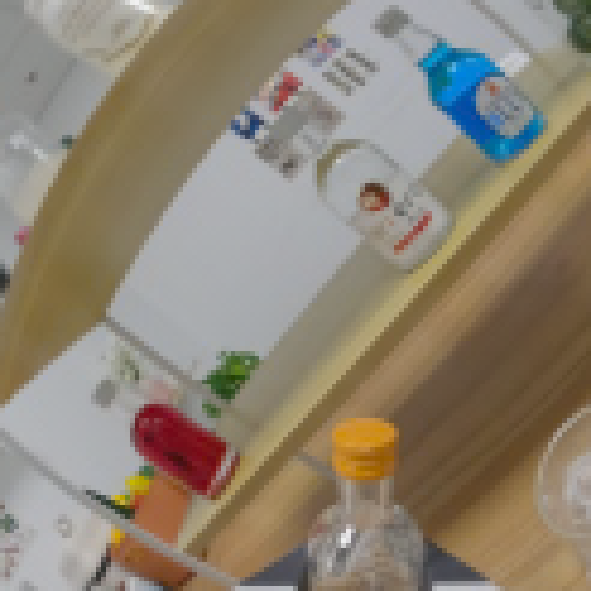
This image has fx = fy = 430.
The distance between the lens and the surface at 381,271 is 0.251 m.
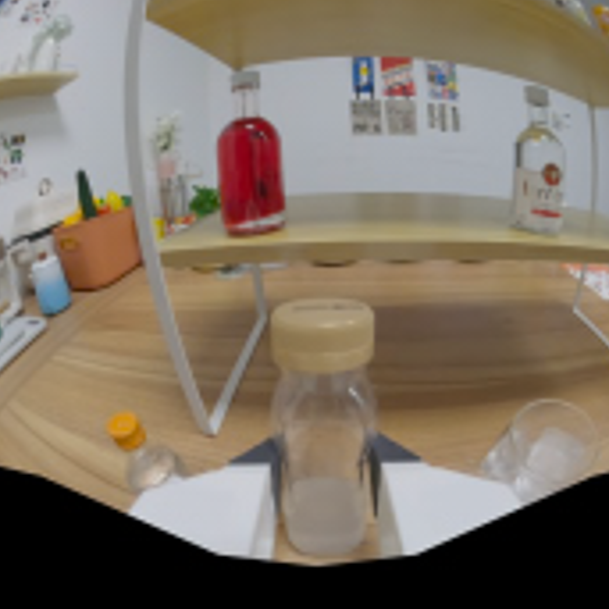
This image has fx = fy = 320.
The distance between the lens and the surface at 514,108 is 1.411 m.
